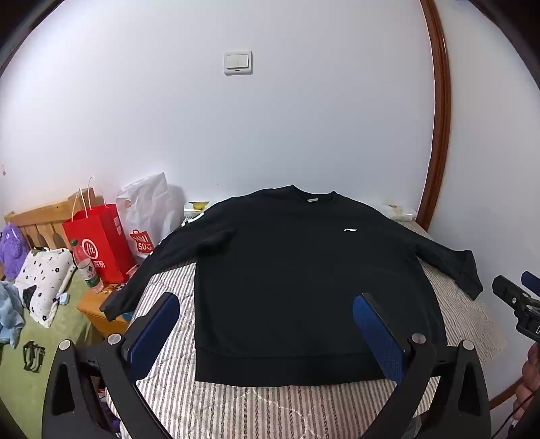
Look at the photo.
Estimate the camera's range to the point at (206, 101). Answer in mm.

561 mm

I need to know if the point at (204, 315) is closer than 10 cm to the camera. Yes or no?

no

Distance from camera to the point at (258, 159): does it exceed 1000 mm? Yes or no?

no

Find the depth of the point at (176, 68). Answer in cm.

48.5 cm

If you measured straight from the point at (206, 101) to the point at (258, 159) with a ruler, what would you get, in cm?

27.2 cm

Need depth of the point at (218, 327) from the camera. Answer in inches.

12.8 in

